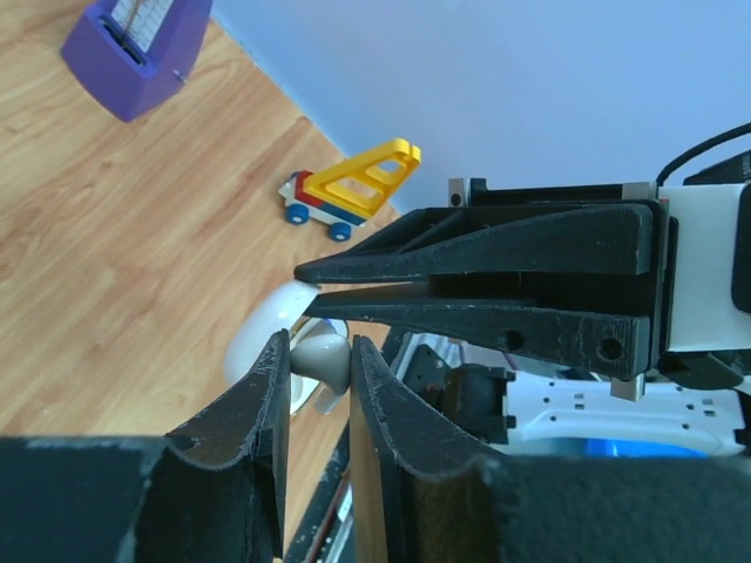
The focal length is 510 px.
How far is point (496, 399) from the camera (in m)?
0.51
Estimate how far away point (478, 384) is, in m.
0.52
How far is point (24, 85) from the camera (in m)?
0.47
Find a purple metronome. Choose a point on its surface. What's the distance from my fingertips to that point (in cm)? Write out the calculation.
Where the fingertips would meet: at (322, 345), depth ≈ 14.9 cm
Purple metronome: at (136, 38), depth ≈ 46.6 cm
Ahead = object depth − fingertip depth = 46.6 − 14.9 = 31.7 cm
Right of the fingertips ≈ -17.5 cm
Down from the fingertips ≈ -24.7 cm
Total distance = √(ahead² + right² + down²) = √(31.7² + (-17.5)² + (-24.7)²) = 43.8 cm
